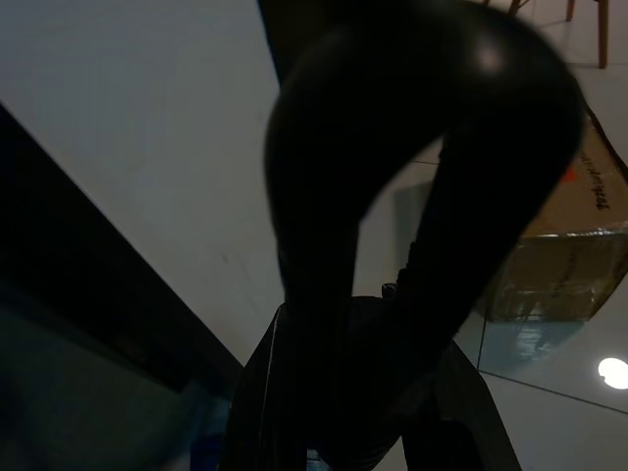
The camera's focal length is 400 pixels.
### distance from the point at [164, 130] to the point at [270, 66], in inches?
9.0in

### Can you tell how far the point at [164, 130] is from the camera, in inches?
16.1in

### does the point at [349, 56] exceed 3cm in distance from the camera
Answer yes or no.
yes

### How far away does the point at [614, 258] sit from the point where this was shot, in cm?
59.3cm

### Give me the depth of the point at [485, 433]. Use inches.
2.5in

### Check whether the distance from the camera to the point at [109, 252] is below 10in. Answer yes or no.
no

